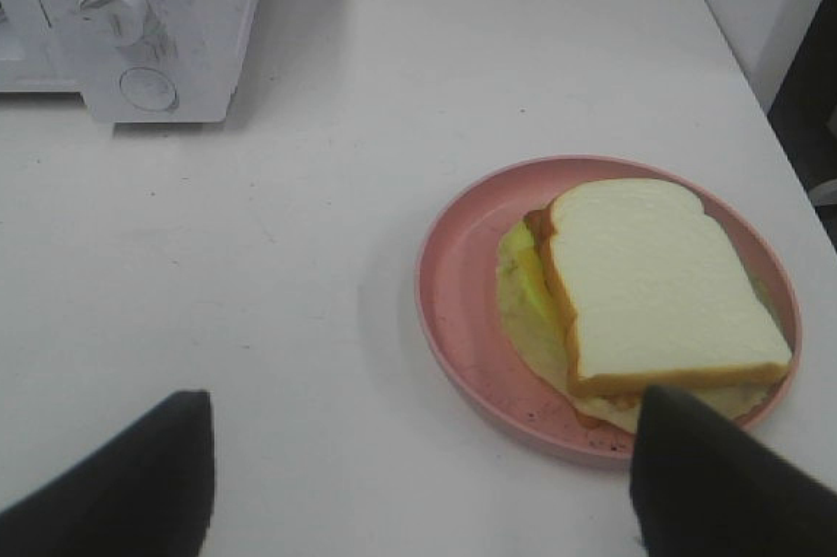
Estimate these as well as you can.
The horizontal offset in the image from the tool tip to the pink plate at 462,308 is 2.8 cm to the right.
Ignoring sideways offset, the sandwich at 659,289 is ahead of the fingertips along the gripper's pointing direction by 24.3 cm.
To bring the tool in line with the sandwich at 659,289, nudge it right.
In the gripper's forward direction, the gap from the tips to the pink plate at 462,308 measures 28.3 cm.
